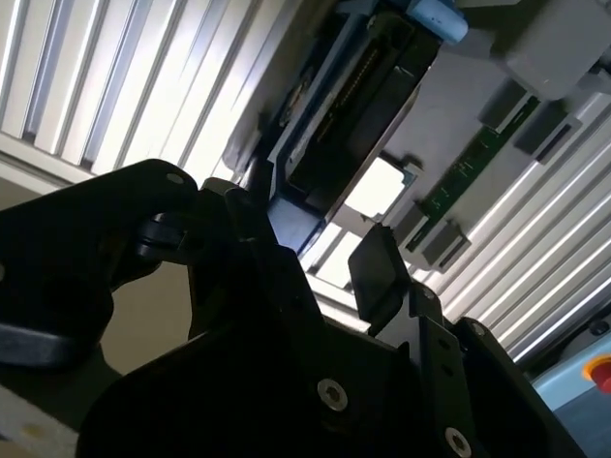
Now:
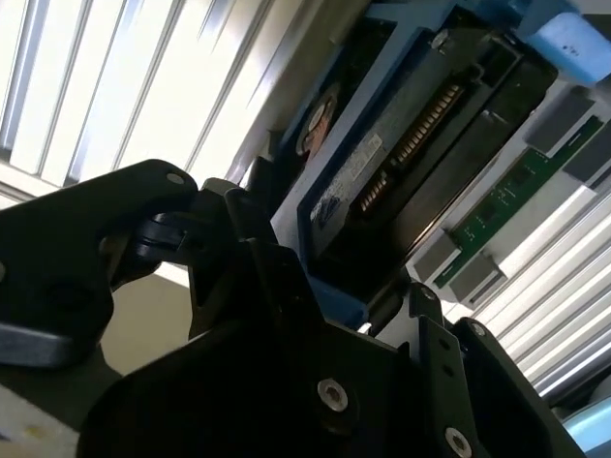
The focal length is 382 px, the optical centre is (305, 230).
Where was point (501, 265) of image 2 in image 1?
[468, 234]
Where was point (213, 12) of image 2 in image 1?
[208, 17]
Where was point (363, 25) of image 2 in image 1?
[332, 20]
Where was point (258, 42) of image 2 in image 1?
[246, 37]
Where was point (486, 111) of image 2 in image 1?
[397, 67]
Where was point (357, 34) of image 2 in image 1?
[327, 28]
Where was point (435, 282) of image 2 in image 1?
[407, 247]
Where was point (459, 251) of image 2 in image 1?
[427, 218]
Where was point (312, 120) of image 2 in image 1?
[292, 99]
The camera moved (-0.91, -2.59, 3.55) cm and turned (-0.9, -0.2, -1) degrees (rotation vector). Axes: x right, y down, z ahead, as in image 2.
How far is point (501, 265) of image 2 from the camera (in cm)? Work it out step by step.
Same point in image 1: (468, 234)
Lens distortion: small
With the camera's turn undone = (468, 234) rotated by (0.9, 0.2, 1) degrees = (470, 231)
Disparity in y = 231 - 265 = -34 px
Pixels from centre = 231 - 230 = 1 px
Depth = (focal length * move down - pixels from centre * move ahead) / disparity = (382 * (-2.59) - 1 * 3.55) / (-34) = (-989.38 - 3.55) / (-34) = -992.93 / (-34) = 29.2 cm
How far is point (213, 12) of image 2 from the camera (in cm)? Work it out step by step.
Same point in image 1: (208, 17)
Lens distortion: small
With the camera's turn undone = (208, 17) rotated by (0.9, 0.2, 1) degrees = (212, 8)
Disparity in y = 8 - 12 = -4 px, too small to triangulate
Depth: about 20.0 cm
